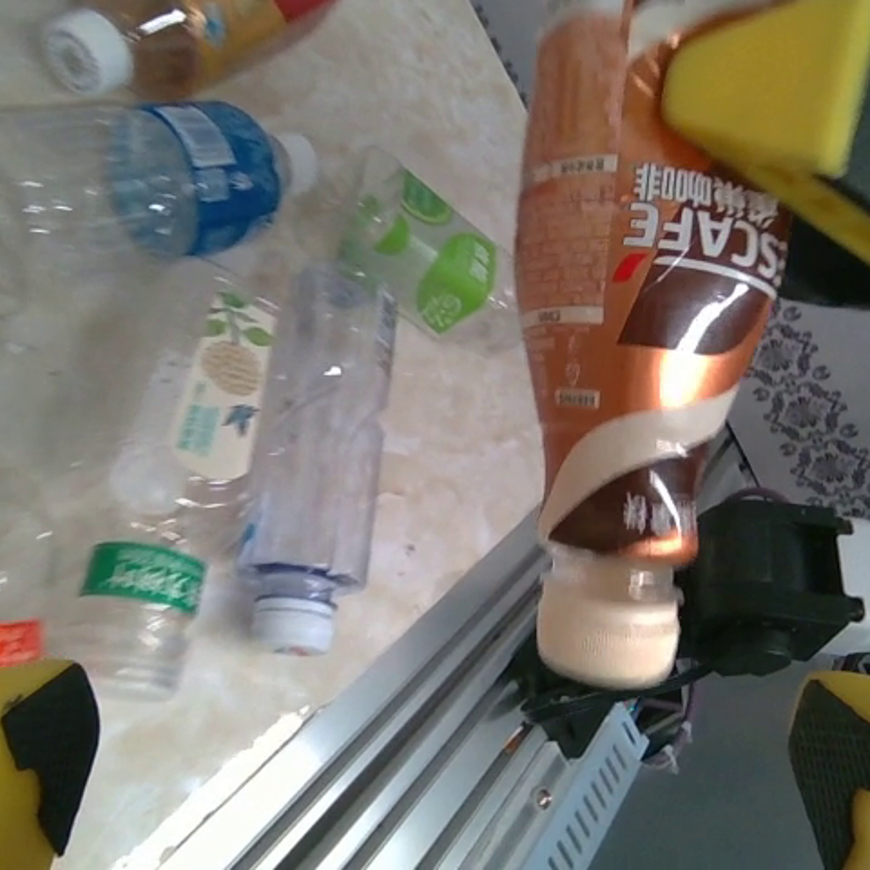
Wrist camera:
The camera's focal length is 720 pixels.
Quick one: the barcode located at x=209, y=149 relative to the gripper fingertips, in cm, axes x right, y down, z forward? (-9.3, -15.2, 19.4)
